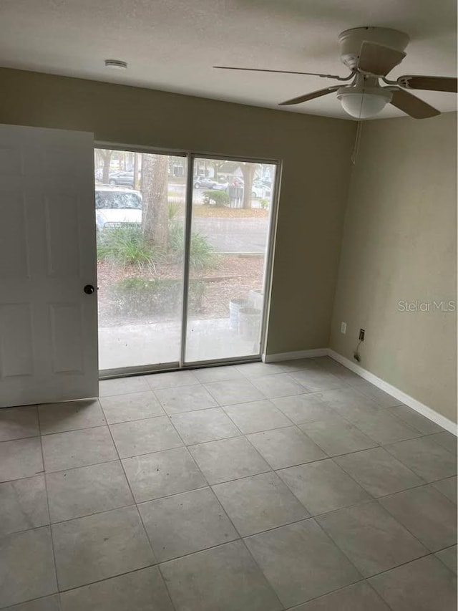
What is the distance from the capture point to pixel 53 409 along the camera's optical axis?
10.8ft

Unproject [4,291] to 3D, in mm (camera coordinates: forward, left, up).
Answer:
(3045, 1568, 95)

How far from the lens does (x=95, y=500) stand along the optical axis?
7.88 ft

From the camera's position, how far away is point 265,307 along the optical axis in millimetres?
4344

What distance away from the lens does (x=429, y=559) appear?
85.3 inches

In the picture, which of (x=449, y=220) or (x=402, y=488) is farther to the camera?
(x=449, y=220)

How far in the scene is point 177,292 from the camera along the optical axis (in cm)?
395

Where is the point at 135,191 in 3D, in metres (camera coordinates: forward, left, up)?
(3.56, 0.76, 0.93)

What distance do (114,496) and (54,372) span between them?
1.26 metres

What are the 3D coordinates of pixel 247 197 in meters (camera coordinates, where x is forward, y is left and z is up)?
(3.97, -0.17, 0.98)

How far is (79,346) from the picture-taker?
11.0 ft

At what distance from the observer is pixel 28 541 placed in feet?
6.93

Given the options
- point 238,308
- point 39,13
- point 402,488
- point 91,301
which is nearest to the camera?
point 39,13

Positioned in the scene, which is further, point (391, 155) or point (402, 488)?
point (391, 155)

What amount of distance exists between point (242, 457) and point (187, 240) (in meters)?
1.88

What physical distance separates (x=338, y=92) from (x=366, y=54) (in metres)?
0.20

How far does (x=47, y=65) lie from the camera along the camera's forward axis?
2.79 m

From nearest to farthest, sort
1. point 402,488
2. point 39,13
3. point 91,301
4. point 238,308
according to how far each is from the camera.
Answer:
point 39,13 < point 402,488 < point 91,301 < point 238,308

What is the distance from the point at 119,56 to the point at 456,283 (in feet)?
9.04

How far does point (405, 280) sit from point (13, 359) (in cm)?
319

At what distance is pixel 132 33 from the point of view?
2068 mm

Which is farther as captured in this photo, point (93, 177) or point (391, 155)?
point (391, 155)

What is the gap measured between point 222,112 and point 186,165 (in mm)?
523
